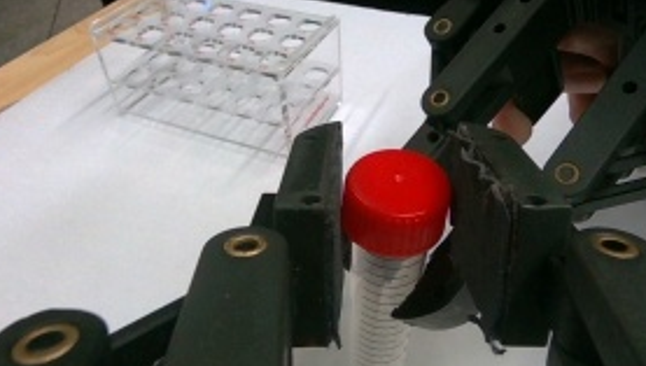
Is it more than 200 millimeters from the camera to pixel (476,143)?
No.
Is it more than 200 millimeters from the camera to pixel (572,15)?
No.
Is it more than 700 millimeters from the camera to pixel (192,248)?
No.
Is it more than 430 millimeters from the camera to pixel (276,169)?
No.
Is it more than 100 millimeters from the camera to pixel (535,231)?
No.
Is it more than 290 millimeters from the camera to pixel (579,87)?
No.
